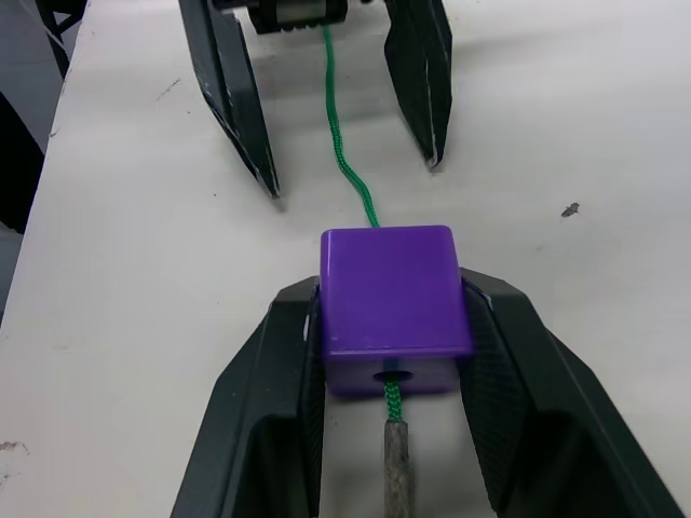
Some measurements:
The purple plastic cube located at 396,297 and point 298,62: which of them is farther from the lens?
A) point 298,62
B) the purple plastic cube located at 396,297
A
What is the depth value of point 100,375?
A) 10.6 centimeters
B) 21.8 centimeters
A
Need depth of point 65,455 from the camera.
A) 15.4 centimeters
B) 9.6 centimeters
B
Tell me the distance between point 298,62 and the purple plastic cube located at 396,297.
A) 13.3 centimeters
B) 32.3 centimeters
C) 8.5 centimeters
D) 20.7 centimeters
A
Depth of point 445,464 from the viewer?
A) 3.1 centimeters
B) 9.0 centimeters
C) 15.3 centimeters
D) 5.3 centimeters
B
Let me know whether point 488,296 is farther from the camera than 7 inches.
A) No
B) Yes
A
